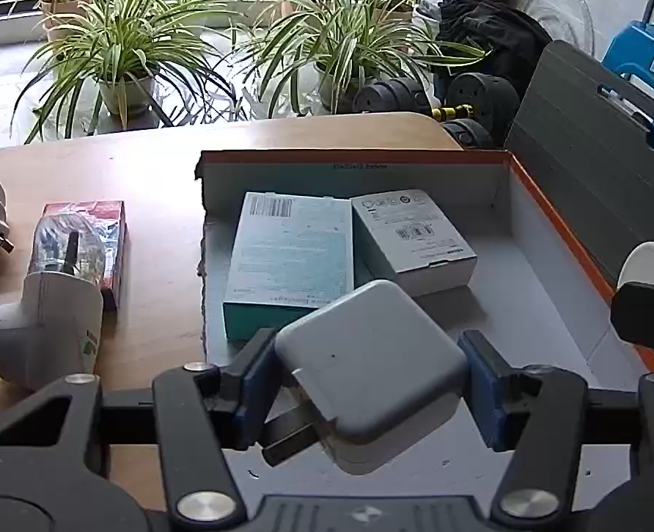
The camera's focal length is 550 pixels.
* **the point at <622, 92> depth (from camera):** 71.8 cm
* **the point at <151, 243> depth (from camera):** 35.7 cm
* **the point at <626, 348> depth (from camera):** 27.2 cm
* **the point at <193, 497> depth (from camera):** 6.7 cm
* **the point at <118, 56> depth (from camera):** 103.9 cm
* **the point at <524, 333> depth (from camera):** 32.3 cm
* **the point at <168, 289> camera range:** 33.0 cm
